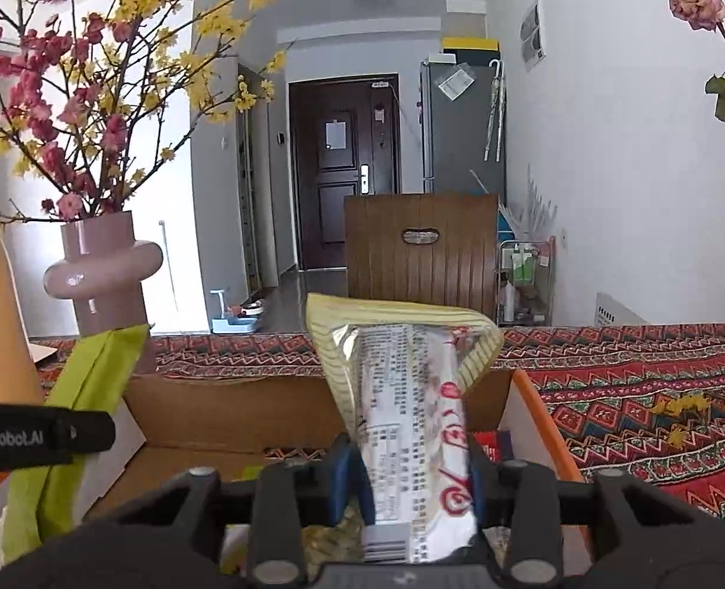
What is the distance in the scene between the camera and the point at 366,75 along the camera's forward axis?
4181 mm

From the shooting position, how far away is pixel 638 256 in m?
1.083

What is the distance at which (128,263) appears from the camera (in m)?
0.420

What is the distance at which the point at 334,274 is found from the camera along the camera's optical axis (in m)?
4.551

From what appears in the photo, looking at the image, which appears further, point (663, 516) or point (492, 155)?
point (492, 155)

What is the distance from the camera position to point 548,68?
1.724 meters

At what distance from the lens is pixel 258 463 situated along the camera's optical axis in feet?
1.018

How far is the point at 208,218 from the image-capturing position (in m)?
2.848

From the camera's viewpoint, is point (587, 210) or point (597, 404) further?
point (587, 210)

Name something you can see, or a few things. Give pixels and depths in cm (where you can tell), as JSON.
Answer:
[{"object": "yellow-green pack", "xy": [91, 405]}, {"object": "red patterned tablecloth", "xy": [700, 446], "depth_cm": 26.3}]

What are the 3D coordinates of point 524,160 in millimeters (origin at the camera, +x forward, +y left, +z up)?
(2342, -918, 796)

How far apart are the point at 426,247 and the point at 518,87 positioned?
71.93 inches

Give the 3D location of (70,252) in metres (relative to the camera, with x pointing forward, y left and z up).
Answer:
(0.410, 0.328, 0.056)

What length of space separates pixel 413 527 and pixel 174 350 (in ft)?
1.747

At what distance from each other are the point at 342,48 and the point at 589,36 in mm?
3450

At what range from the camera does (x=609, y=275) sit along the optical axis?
4.203 ft

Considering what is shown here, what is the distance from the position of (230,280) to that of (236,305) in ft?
0.676

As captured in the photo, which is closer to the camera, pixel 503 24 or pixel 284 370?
pixel 284 370
